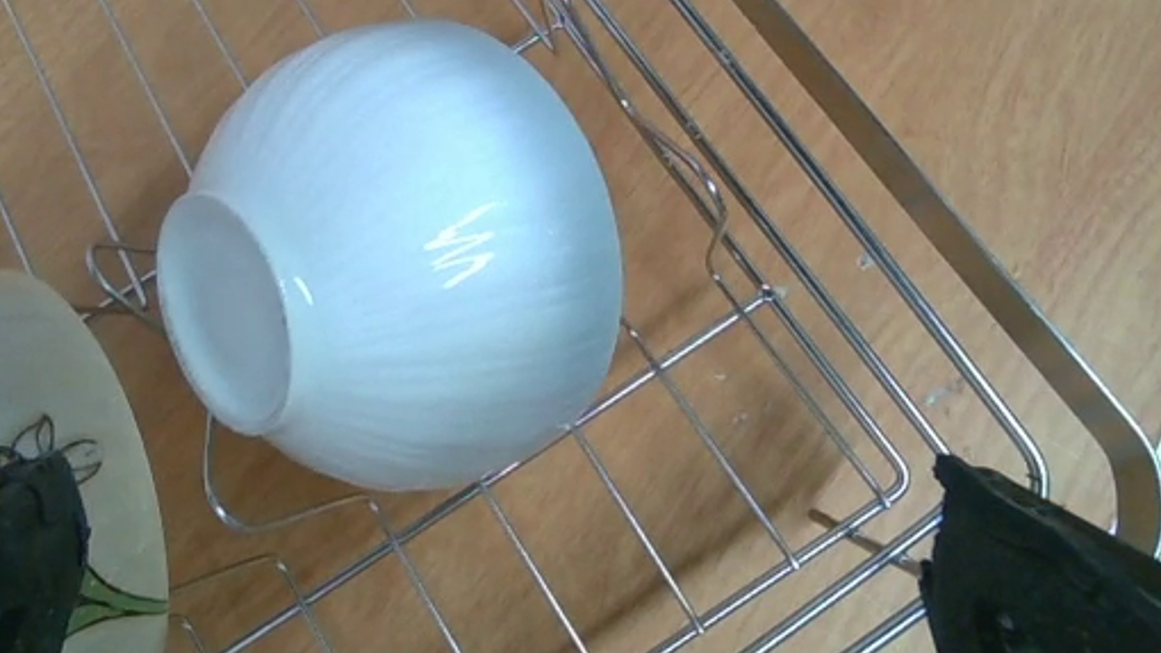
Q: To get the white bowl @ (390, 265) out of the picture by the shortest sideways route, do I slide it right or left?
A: left
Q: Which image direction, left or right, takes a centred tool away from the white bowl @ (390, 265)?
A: right
